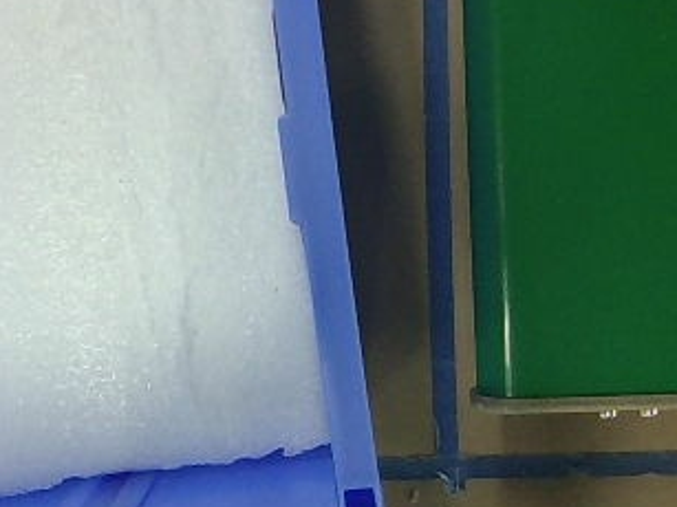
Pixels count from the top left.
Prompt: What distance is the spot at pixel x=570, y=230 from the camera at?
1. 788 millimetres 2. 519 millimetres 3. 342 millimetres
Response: 3

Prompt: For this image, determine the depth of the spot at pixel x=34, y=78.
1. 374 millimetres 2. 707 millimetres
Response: 1

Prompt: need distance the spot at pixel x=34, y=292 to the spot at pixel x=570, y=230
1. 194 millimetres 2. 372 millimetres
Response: 1

